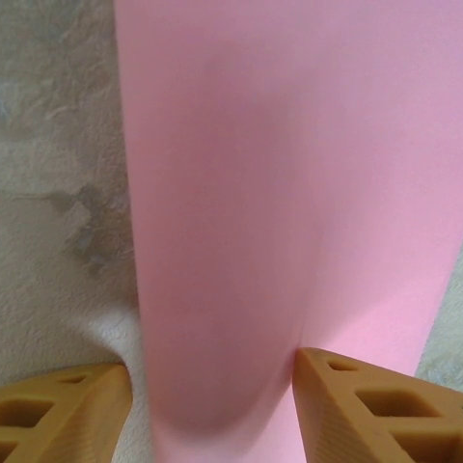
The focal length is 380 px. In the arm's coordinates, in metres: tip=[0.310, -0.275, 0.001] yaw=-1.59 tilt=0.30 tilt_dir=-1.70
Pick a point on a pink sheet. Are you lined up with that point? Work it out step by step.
Pink sheet: pixel (311, 140)
Spot straight below the gripper: (201, 365)
Error right in the picture ≈ 0.022 m
Error up in the picture ≈ 0.054 m
Picture right, in the arm's axes = (cos(yaw), sin(yaw)) = (cos(-1.59), sin(-1.59)) = (-0.019, -1.000)
Picture up, in the arm's axes = (-sin(yaw), cos(yaw)) = (1.000, -0.019)
Move = error right * picture right + error up * picture up = 0.022 * (-0.019, -1.000) + 0.054 * (1.000, -0.019) = (0.054, -0.023) m
Goal = tip + move = (0.310, -0.275) + (0.054, -0.023) = (0.364, -0.298) m
Distance to move = sqrt(0.054^2 + (-0.023)^2) = 0.059 m
Lined up (within 0.02 m)? 0.059 >= 0.02, so no
